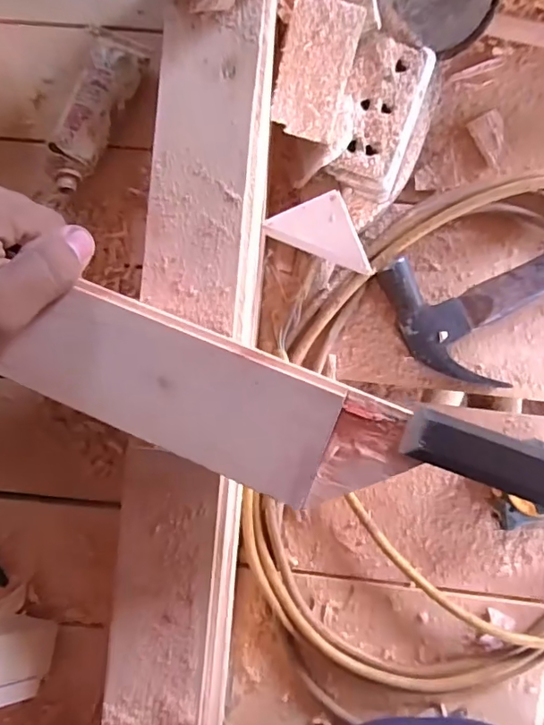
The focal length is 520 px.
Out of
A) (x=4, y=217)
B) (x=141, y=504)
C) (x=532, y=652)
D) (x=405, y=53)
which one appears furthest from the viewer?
(x=532, y=652)

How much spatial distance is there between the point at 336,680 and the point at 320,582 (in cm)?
8.2

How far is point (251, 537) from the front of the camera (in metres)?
0.41

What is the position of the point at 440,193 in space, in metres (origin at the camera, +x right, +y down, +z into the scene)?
(0.138, -0.138, 0.421)

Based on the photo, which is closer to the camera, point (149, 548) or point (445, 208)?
point (149, 548)

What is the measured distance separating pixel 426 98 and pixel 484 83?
0.07 m

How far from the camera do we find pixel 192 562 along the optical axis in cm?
29.0

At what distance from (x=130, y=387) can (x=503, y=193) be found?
0.33m

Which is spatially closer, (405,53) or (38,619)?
(38,619)

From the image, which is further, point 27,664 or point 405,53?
point 405,53

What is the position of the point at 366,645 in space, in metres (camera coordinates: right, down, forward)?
(0.078, 0.235, 0.427)

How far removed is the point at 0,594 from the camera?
1.077 ft

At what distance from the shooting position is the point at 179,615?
0.952 ft

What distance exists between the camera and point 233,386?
0.24m

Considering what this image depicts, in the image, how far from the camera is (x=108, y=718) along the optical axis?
290 mm

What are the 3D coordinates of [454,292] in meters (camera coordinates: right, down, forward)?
(0.152, -0.058, 0.429)

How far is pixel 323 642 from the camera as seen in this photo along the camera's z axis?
0.41 meters

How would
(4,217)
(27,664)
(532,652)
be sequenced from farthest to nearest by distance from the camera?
(532,652) → (27,664) → (4,217)

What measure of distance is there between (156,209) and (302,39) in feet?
0.53

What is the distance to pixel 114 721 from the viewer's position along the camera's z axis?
0.952ft

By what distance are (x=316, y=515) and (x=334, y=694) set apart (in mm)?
148

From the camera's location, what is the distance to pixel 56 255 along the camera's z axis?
0.24 meters

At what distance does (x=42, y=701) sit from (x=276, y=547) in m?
0.19
